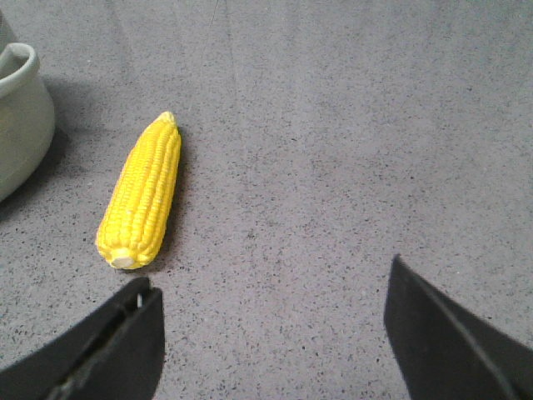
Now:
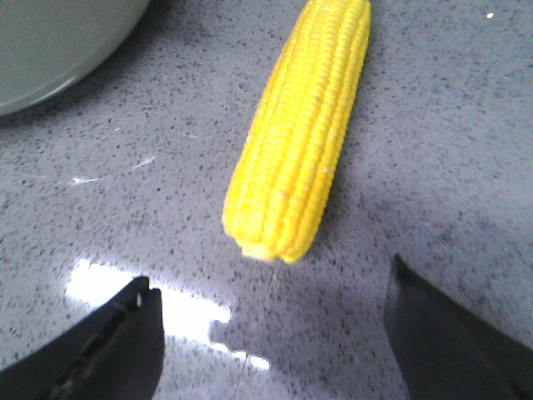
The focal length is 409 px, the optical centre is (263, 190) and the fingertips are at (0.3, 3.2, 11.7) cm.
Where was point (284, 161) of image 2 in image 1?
[130, 198]
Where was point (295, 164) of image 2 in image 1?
[137, 198]
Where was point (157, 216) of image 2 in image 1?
[53, 274]
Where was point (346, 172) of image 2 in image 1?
[183, 217]
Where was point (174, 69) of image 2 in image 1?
[63, 192]
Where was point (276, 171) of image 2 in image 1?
[125, 203]
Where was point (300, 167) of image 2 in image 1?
[141, 199]
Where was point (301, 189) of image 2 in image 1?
[143, 209]
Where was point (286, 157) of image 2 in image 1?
[132, 196]
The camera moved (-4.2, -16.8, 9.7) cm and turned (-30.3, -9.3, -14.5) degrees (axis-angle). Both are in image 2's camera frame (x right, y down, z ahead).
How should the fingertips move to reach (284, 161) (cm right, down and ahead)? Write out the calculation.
Same point in image 1: (130, 198)
Lens distortion: small
With the camera's turn undone = (130, 198) rotated by (30.3, 9.3, 14.5) degrees = (218, -63)
Disparity in y = -63 - 161 = -224 px
Pixels from centre = -63 - 190 = -253 px
Depth = (focal length · move down - pixels from centre · move ahead) / disparity = (409 · (-16.8) - (-253) · 9.7) / (-224) = (-6871.2 - (-2454.1)) / (-224) = -4417.1 / (-224) = 19.7 cm
Right of the camera = (x - centre x) · depth / focal length = (284 - 263) · 19.7 / 409 = 1.0 cm
Down from the camera = (y - centre y) · depth / focal length = (161 - 190) · 19.7 / 409 = -1.4 cm
Offset = (right, down, depth) - fingertips = (1.0, -1.4, 19.7) - (0.3, 3.2, 11.7) = (0.7, -4.6, 8.0) cm
Would closing now pinch that exact spot? no
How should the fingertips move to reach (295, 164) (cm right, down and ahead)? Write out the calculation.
Same point in image 1: (137, 198)
Lens distortion: small
With the camera's turn undone = (137, 198) rotated by (30.3, 9.3, 14.5) degrees = (226, -62)
Disparity in y = -62 - 164 = -226 px
Pixels from centre = -62 - 190 = -252 px
Depth = (focal length · move down - pixels from centre · move ahead) / disparity = (409 · (-16.8) - (-252) · 9.7) / (-226) = (-6871.2 - (-2444.4)) / (-226) = -4426.8 / (-226) = 19.6 cm
Right of the camera = (x - centre x) · depth / focal length = (295 - 263) · 19.6 / 409 = 1.5 cm
Down from the camera = (y - centre y) · depth / focal length = (164 - 190) · 19.6 / 409 = -1.2 cm
Offset = (right, down, depth) - fingertips = (1.5, -1.2, 19.6) - (0.3, 3.2, 11.7) = (1.2, -4.4, 7.9) cm
Would closing now pinch that exact spot? no
